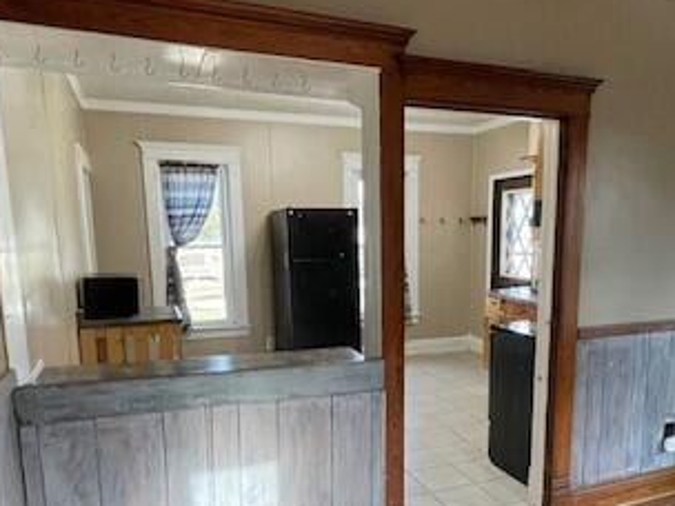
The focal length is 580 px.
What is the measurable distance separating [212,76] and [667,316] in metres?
2.44

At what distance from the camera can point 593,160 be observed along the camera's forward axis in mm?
2705

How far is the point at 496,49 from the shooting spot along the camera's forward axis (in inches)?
99.8

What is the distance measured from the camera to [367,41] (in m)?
2.31

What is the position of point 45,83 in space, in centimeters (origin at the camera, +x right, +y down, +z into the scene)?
(-153, -86, 349)

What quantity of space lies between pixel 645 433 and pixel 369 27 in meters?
2.40

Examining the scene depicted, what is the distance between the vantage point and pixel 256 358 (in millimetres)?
2369

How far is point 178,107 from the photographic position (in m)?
5.68

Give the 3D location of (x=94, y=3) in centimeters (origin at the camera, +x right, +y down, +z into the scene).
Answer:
(-73, -74, 204)

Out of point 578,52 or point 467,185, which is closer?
point 578,52

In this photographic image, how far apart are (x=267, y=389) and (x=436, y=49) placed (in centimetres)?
150

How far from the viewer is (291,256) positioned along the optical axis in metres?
5.24

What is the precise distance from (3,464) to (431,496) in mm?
2091

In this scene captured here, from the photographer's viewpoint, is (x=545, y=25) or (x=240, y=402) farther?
(x=545, y=25)

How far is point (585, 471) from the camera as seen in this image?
108 inches

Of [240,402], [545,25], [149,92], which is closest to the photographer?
[240,402]

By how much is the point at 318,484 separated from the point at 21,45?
6.06ft

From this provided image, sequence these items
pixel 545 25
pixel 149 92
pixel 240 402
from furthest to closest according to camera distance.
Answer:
pixel 149 92 → pixel 545 25 → pixel 240 402

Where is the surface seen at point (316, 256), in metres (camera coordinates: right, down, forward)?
(-0.16, 0.07, 5.30)

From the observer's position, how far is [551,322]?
8.86 feet

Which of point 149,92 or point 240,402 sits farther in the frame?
point 149,92

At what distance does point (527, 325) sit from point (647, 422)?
85 centimetres

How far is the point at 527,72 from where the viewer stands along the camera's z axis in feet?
8.30
